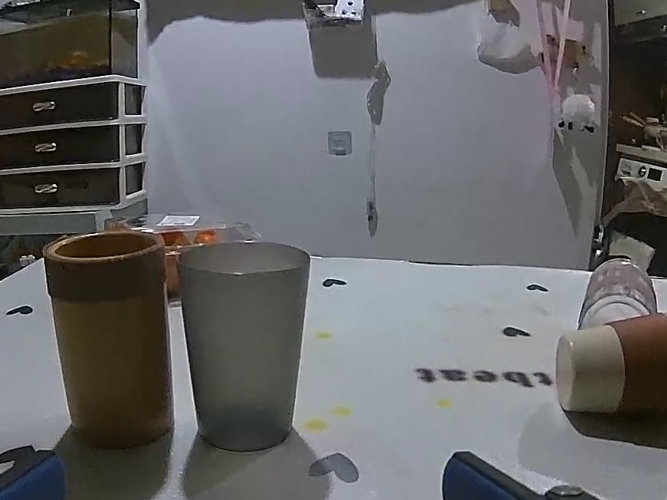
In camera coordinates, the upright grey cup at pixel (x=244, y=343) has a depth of 12.4 inches.
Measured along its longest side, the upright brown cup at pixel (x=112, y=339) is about 5.3 inches.
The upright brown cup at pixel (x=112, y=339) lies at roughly 12.3 inches from the camera.
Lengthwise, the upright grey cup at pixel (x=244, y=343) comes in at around 4.9 inches.
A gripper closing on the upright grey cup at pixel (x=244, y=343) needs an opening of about 2.6 inches.
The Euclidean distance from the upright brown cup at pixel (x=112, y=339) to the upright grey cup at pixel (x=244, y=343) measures 2.9 inches.
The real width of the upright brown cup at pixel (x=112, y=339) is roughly 2.6 inches.
